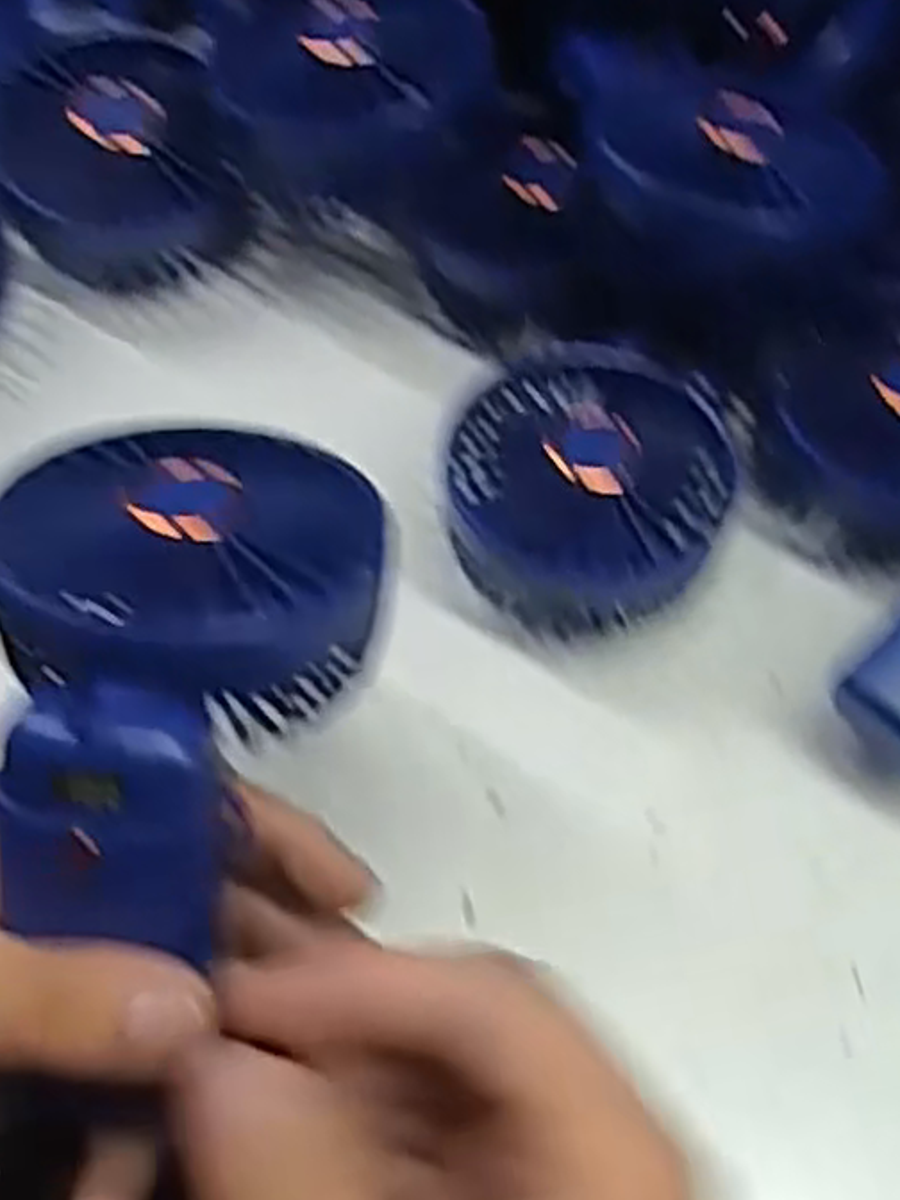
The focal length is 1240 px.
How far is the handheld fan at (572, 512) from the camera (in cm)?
37.6
